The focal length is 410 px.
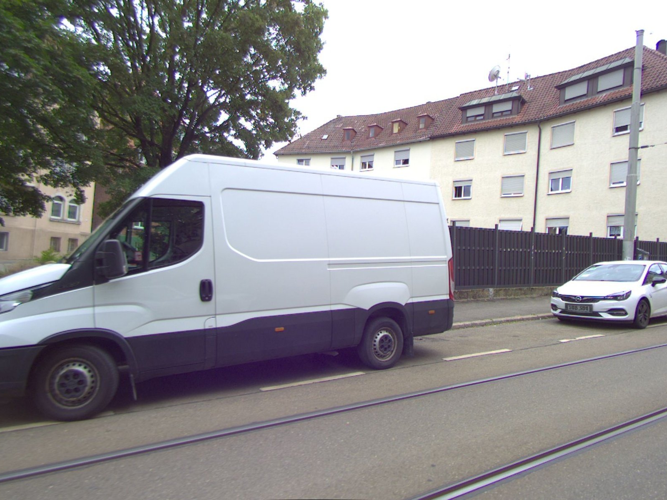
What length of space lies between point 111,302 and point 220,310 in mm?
1043

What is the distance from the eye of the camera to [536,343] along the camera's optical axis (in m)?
7.18

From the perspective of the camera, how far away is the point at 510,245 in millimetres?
13728

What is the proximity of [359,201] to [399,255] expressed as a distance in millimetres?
914

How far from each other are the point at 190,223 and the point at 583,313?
872 cm

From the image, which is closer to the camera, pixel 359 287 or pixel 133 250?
pixel 133 250

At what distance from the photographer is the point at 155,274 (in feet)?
12.9

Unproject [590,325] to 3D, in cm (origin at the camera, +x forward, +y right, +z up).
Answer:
(912, 558, -159)

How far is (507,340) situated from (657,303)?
4918 mm

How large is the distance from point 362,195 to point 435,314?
79.6 inches

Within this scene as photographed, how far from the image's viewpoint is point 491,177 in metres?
29.0

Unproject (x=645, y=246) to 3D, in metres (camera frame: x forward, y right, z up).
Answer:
(18.86, 13.95, 0.16)

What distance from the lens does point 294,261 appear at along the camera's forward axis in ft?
15.8

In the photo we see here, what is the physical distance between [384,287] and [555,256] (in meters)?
12.1

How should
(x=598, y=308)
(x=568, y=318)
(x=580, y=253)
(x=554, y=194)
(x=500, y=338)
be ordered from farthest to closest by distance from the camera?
(x=554, y=194), (x=580, y=253), (x=568, y=318), (x=598, y=308), (x=500, y=338)

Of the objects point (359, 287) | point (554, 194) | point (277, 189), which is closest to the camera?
point (277, 189)

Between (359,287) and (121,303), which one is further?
(359,287)

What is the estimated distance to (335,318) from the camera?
5.09 metres

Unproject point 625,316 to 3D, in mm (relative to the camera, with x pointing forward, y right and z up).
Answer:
(8956, 6215, -1363)

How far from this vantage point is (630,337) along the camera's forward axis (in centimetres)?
773

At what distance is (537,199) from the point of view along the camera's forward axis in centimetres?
2693

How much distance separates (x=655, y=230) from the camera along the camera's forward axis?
21.5 metres
